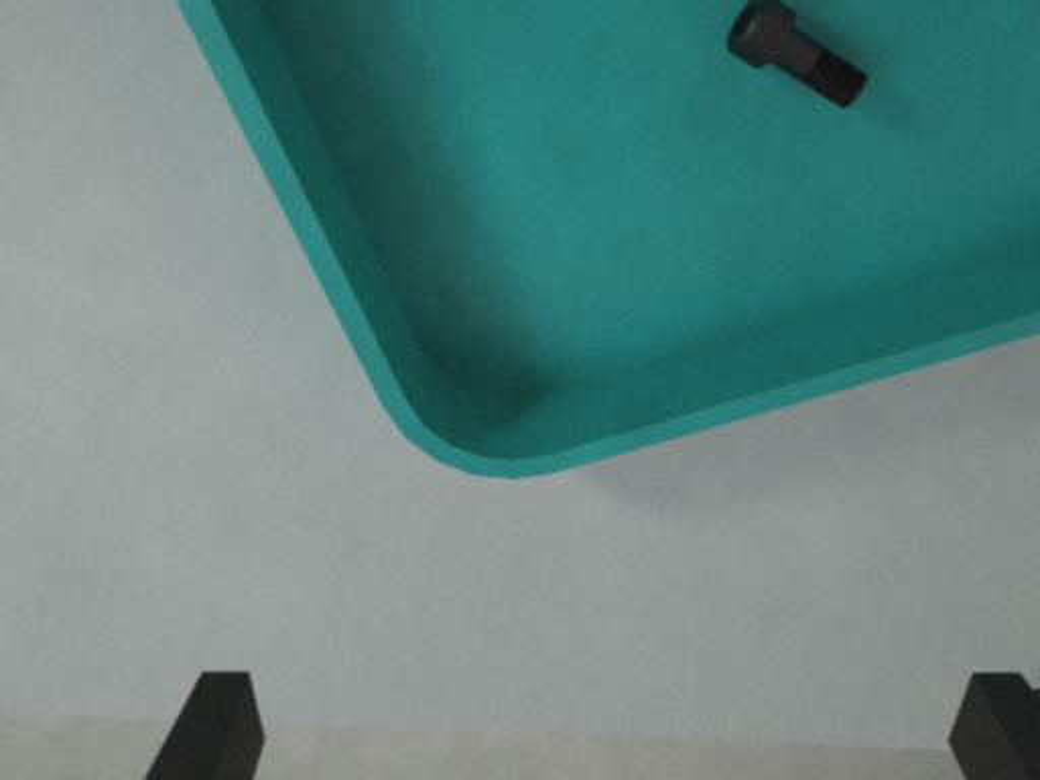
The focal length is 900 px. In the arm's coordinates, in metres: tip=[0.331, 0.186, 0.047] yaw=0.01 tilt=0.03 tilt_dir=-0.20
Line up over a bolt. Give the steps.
Bolt: at (793, 51)
Going straight down, the gripper lands at: (561, 333)
Offset right in the image ≈ 0.043 m
Offset up in the image ≈ 0.066 m
Image right, in the arm's axes = (cos(yaw), sin(yaw)) = (cos(0.01), sin(0.01)) = (1.000, 0.010)
Image up, in the arm's axes = (-sin(yaw), cos(yaw)) = (-0.010, 1.000)
Move = offset right · image right + offset up · image up = 0.043 · (1.000, 0.010) + 0.066 · (-0.010, 1.000) = (0.042, 0.066) m
Goal = tip + move = (0.331, 0.186) + (0.042, 0.066) = (0.373, 0.252) m
Length of the move = √(0.042² + 0.066²) = 0.078 m
Lined up before moving (within 0.02 m)? 0.078 ≥ 0.02, so no
